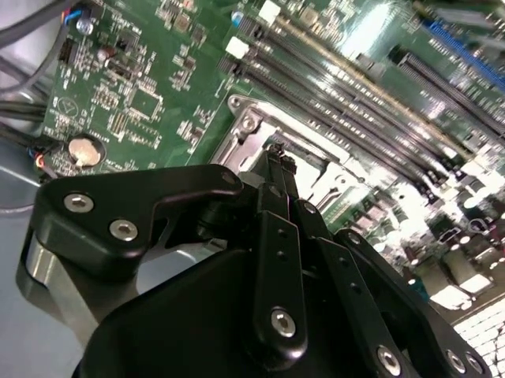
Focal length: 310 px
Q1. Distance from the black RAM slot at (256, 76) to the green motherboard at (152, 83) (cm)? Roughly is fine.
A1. around 6 cm

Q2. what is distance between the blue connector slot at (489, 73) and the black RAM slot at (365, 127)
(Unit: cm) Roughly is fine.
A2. around 6 cm

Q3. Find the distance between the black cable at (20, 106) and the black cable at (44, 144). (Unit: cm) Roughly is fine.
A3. around 3 cm

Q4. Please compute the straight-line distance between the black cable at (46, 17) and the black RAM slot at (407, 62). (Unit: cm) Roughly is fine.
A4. around 17 cm

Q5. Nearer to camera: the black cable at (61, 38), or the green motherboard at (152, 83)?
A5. the black cable

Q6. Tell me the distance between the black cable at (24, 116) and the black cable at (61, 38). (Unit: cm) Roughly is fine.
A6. around 9 cm

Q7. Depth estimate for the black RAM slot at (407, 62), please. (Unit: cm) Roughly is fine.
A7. around 15 cm

